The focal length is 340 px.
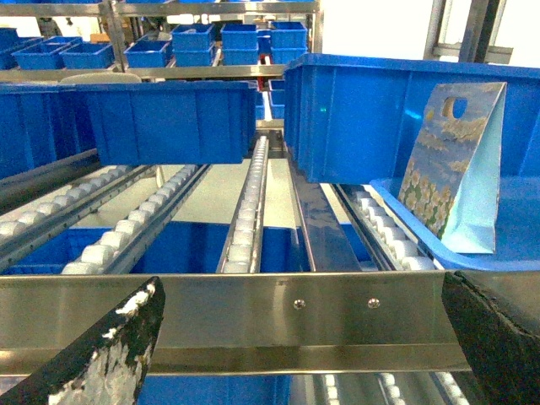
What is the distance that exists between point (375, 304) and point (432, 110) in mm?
248

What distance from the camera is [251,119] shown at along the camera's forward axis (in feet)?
2.719

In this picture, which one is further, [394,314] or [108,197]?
[108,197]

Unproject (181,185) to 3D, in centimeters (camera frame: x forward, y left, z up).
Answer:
(63.4, 17.8, 4.5)

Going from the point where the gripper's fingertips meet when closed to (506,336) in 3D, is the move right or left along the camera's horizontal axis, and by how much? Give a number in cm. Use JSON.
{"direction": "right", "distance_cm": 4.3}

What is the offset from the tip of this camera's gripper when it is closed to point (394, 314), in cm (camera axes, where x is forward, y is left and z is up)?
(15.4, -7.9, -5.7)

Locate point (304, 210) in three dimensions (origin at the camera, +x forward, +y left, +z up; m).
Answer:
(0.442, -0.035, -0.002)

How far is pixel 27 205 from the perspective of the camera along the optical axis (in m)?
0.565

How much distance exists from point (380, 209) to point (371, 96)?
6.27 inches

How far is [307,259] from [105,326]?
280 mm

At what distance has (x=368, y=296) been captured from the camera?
252 mm

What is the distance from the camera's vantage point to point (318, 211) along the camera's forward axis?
0.442 meters

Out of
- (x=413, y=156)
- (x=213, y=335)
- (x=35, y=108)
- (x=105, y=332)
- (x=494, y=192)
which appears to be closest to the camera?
(x=105, y=332)

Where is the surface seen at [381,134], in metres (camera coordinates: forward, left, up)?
(0.480, -0.148, 0.106)

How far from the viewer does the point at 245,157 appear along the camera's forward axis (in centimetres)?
83.8

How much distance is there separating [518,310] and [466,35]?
104.4 cm

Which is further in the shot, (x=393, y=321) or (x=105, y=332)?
(x=393, y=321)

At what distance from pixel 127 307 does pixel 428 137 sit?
0.383m

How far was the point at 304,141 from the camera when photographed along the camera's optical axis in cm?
51.4

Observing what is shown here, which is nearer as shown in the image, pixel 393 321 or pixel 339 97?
pixel 393 321

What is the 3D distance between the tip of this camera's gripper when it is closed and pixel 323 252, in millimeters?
255

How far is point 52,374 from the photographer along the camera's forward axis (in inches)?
2.51

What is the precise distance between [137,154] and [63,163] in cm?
14.2

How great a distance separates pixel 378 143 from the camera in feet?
1.594

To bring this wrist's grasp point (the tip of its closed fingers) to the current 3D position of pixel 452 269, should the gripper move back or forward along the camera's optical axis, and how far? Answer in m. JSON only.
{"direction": "forward", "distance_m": 0.167}

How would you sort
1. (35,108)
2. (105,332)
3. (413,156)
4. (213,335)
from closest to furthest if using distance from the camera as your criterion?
(105,332) → (213,335) → (413,156) → (35,108)

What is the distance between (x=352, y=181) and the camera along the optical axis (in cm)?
50.9
